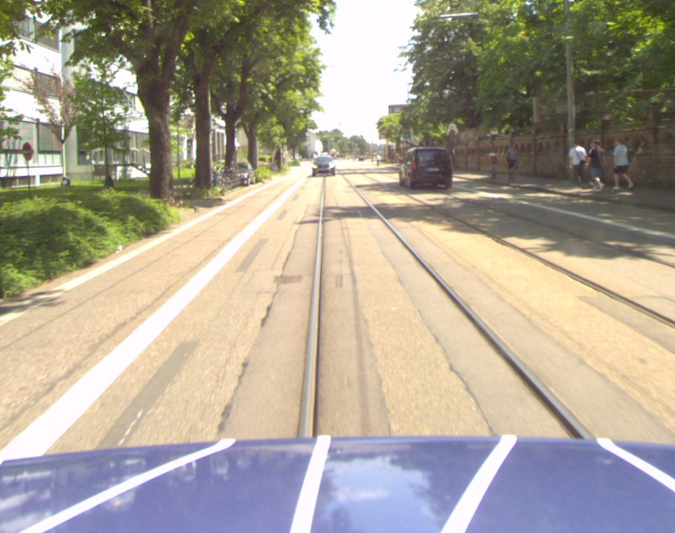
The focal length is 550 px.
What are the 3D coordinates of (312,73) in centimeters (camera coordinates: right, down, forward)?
(-176, -1314, 3563)

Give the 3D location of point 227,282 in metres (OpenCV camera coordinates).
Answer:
(-1.51, 0.19, 7.53)

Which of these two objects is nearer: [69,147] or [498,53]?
[69,147]

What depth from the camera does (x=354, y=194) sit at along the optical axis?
24.0m

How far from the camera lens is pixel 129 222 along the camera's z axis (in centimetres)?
1206

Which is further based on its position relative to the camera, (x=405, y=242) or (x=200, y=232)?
(x=200, y=232)

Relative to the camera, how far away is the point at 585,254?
30.0 feet

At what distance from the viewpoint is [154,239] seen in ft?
40.2

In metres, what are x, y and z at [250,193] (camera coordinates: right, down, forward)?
(-4.21, -3.49, 25.67)

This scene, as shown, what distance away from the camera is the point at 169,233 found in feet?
43.1

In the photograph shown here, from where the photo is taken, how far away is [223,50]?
67.2 feet

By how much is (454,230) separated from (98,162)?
99.4 feet

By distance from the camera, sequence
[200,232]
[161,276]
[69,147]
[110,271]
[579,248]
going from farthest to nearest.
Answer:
[69,147], [200,232], [579,248], [110,271], [161,276]

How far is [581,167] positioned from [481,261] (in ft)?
44.9

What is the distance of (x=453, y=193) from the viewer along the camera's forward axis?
2287cm

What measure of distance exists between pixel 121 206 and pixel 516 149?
24582 mm

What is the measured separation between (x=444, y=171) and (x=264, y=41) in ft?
38.0

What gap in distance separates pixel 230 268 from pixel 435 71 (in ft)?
140

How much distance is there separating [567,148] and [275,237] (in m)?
18.4

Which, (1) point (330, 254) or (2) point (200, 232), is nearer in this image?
(1) point (330, 254)

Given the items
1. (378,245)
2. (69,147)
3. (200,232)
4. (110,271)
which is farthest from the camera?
(69,147)

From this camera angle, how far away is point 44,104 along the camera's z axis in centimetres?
2638

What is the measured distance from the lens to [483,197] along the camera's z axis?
68.6 ft
